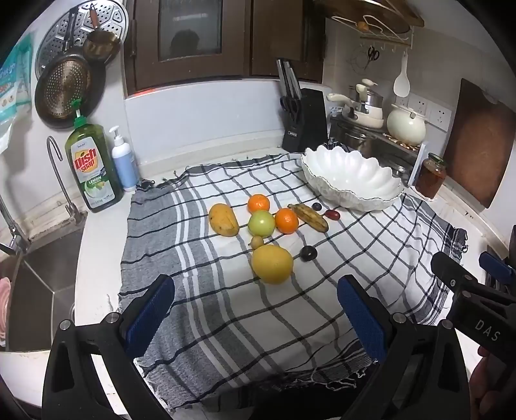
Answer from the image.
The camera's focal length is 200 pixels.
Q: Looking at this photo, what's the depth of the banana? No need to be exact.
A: About 383 millimeters.
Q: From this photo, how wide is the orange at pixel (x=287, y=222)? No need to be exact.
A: It's about 40 millimeters across.
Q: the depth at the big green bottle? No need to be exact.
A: It's roughly 369 millimeters from the lens.
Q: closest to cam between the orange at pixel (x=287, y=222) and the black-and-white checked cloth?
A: The black-and-white checked cloth is the nearer one.
